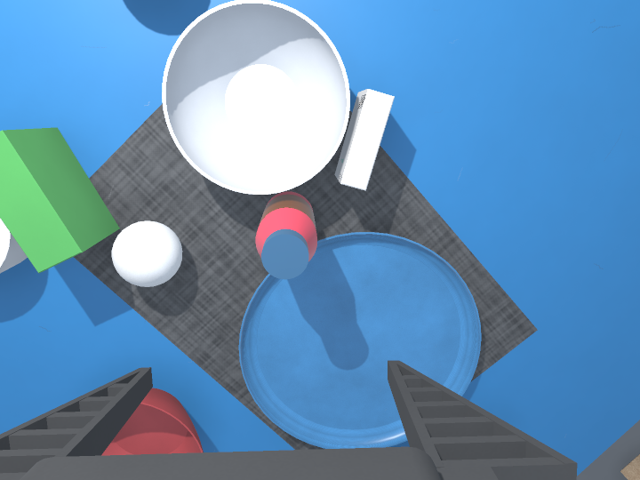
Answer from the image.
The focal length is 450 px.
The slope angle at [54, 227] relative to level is 0°.
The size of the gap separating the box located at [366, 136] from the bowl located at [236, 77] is 7mm.
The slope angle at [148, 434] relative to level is 0°.
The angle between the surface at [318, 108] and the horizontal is 45°.
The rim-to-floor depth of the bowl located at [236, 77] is 48mm.
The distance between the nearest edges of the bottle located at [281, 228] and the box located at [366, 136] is 32mm.
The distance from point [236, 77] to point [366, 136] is 120mm.
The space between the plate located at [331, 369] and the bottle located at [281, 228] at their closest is 5mm.
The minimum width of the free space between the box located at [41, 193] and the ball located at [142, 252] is 7mm.
